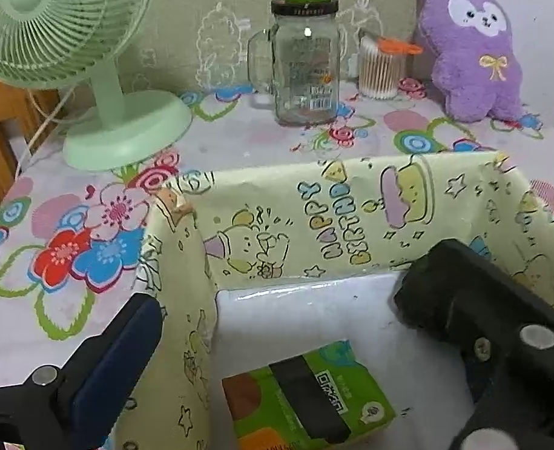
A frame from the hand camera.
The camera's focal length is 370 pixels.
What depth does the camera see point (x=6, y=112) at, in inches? 18.1 in
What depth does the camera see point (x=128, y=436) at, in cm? 9.6 cm
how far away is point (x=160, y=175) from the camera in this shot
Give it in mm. 365 mm
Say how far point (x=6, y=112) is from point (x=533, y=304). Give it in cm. 65.6 cm
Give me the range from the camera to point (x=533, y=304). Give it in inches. 2.4 in
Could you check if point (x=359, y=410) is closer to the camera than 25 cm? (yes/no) yes
